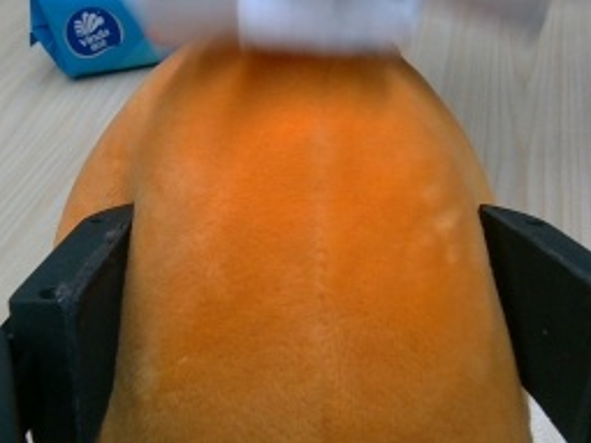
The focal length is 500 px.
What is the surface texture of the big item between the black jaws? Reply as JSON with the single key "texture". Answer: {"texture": "soft and fuzzy"}
Find the real distance, not the image one, between the surface at (580, 360) and the blue wipes pack at (86, 12). No need to be exact. Answer: 30cm
i need the depth for the orange plush toy at (307, 274)
No need to be exact. Answer: 7cm
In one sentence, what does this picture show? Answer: A large orange plush item sits between two black gripper jaws above a light wood-grain surface, with a blue Vinda pack at the upper left and something blurry and white at the top.
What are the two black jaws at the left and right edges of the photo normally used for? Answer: Gripping and holding objects
How far is the blue wipes pack at (86, 12) from where the picture was taken? No need to be exact. Answer: 28cm
